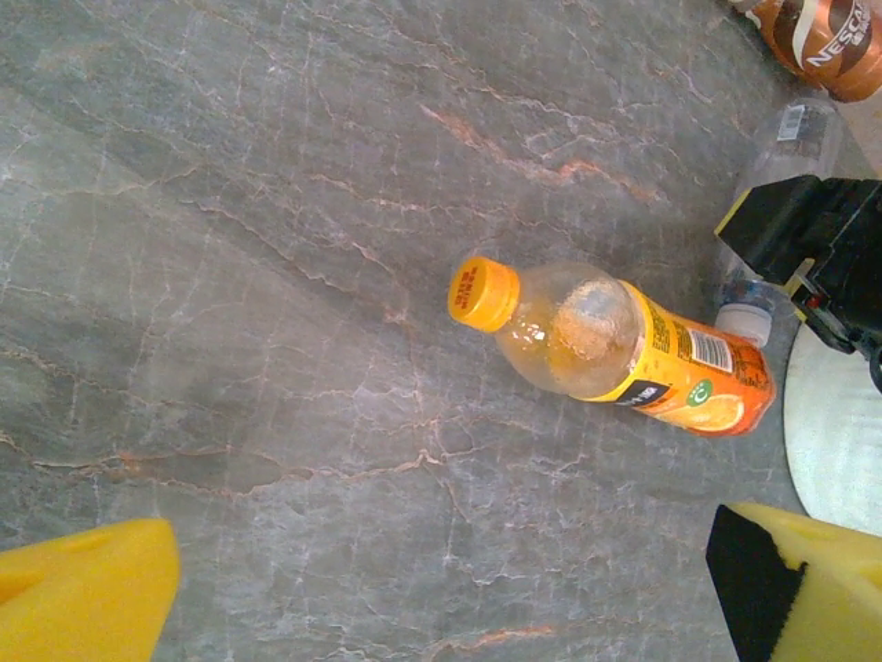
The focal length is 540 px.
Horizontal move in the image needed to bring the yellow cap at (485, 288) to the white cap at (742, 320): right.
the yellow cap at (485, 288) is the destination; in depth from the camera, the white cap at (742, 320) goes closer
